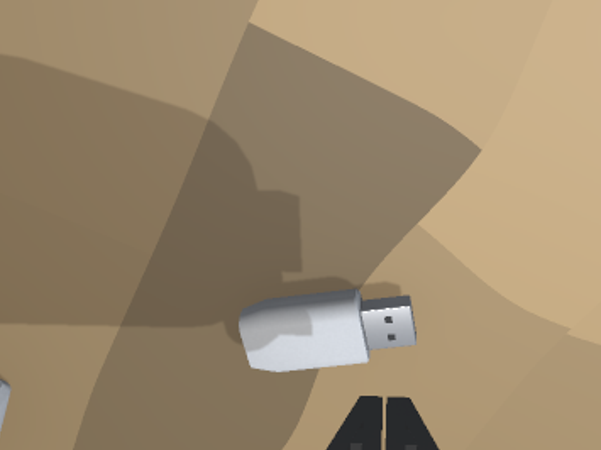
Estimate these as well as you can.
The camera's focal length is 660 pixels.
[request] Is distance camera to the plug seen at (324, 329) smaller than 11 centimeters?
A: Yes
B: No
[reply] B
[request] Point (573, 442) is further than point (530, 104) by how much?
A: 4.6 centimeters
B: 9.6 centimeters
[reply] A
[request] Which one is closer to the lens, point (261, 44) or point (51, 261), in this image?
A: point (51, 261)
B: point (261, 44)
[reply] B
[request] Depth reading at point (483, 263)?
A: 4.0 centimeters
B: 2.0 centimeters
C: 7.8 centimeters
D: 15.4 centimeters
[reply] D
